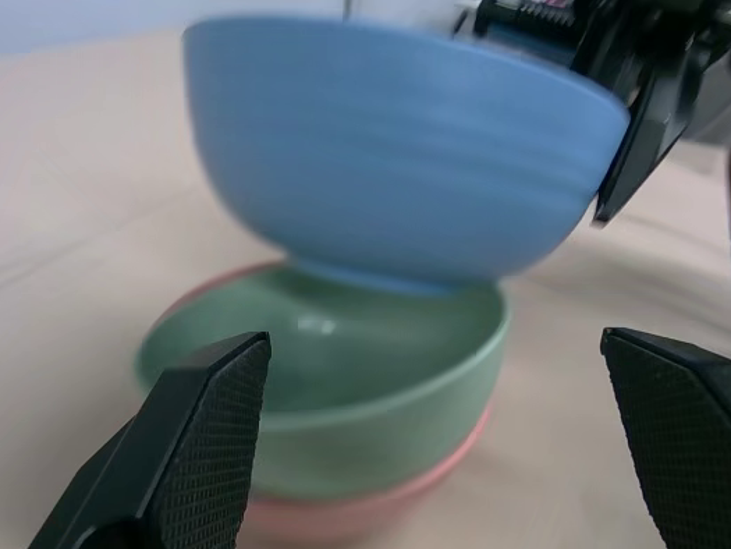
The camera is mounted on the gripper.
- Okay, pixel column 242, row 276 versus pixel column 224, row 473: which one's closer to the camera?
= pixel column 224, row 473
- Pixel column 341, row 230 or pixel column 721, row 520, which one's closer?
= pixel column 721, row 520
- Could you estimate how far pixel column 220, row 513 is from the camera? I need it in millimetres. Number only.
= 73
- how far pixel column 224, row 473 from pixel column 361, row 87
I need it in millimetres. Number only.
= 94
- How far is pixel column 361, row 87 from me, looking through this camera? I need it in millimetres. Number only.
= 133
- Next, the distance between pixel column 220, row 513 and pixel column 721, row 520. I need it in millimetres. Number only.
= 64
